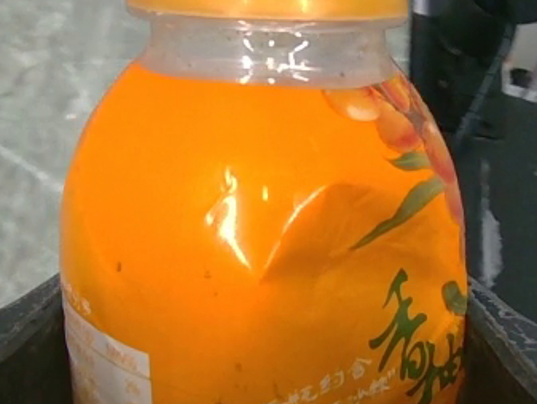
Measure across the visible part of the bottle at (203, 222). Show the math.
Actual span ≈ 6.1 cm
Endpoints: (62, 222), (461, 222)
Span in the image = 461 − 62 = 399 px
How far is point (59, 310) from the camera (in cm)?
11.3
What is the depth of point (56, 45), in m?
0.517
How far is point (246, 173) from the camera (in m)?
0.091
